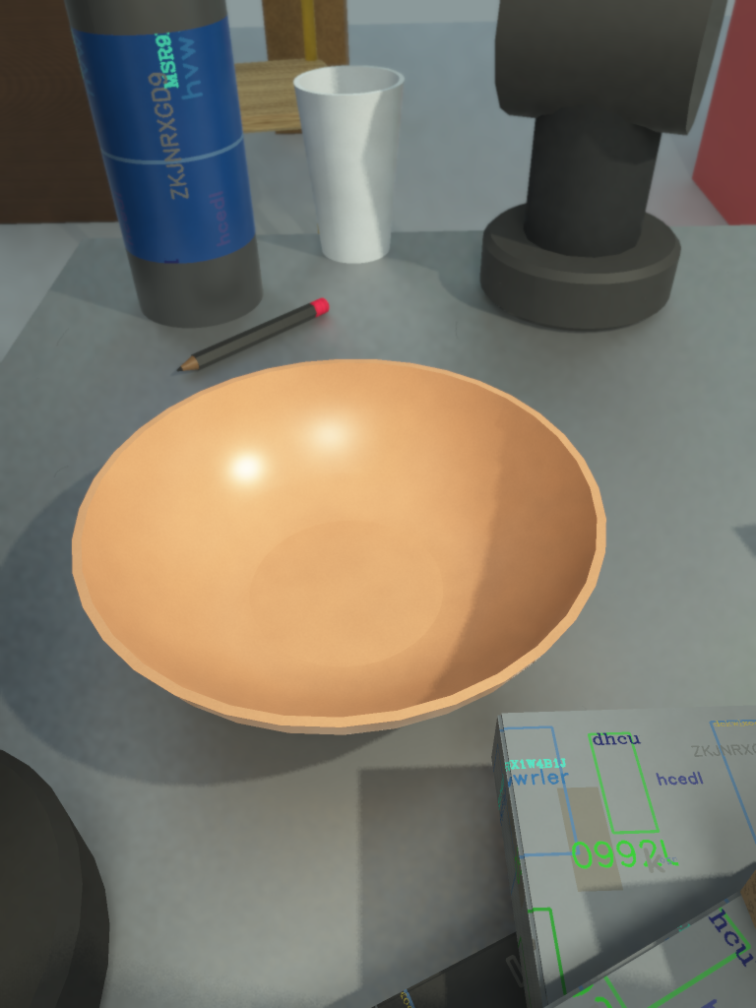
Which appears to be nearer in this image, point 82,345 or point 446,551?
point 446,551

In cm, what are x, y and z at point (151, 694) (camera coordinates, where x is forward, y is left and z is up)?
(27.2, 7.9, -6.6)

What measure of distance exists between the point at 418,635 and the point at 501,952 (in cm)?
11.4

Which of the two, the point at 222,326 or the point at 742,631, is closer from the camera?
the point at 742,631

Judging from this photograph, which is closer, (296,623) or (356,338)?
(296,623)

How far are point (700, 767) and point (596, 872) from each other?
0.041 m

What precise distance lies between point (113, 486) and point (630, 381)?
26.5 centimetres

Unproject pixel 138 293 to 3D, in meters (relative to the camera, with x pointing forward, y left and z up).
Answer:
(0.463, 0.142, 0.124)

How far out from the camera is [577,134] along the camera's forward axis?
1.309 ft

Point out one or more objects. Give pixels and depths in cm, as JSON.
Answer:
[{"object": "bowl", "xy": [339, 545], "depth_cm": 31.8}, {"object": "pencil", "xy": [255, 336], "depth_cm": 43.7}]

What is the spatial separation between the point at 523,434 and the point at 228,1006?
8.35 inches

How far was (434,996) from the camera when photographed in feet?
0.593

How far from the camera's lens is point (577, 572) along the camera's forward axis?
25.6 centimetres

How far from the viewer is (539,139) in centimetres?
41.9

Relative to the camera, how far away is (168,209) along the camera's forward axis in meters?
0.411

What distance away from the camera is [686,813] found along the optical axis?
0.188 metres

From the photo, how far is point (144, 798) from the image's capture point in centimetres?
24.4

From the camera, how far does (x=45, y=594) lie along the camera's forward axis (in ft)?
1.008
